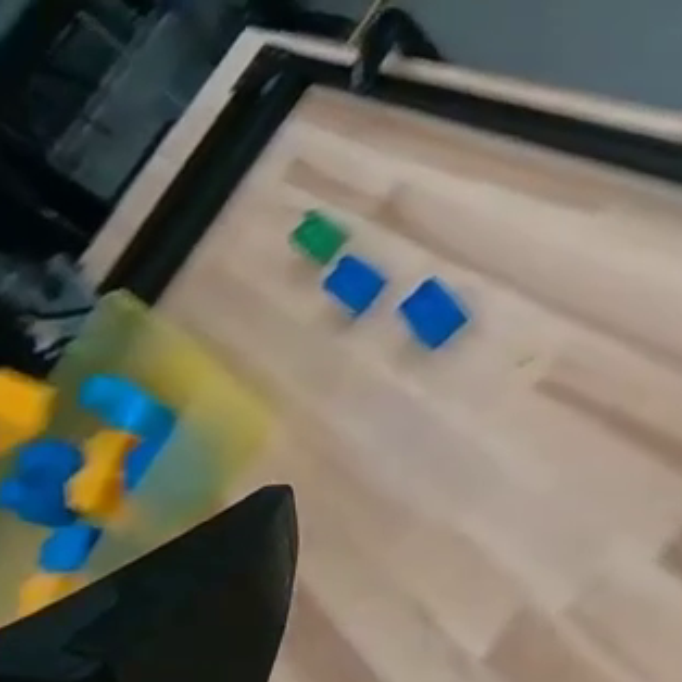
Give your best guess for how wide the blue block at pixel (433, 313) is. (Unit: m) Tell me briefly. The blue block at pixel (433, 313) has a width of 0.037 m.
The blue block at pixel (433, 313) — depth? (Unit: m) Tell me briefly. The blue block at pixel (433, 313) appears at a camera distance of 0.445 m.
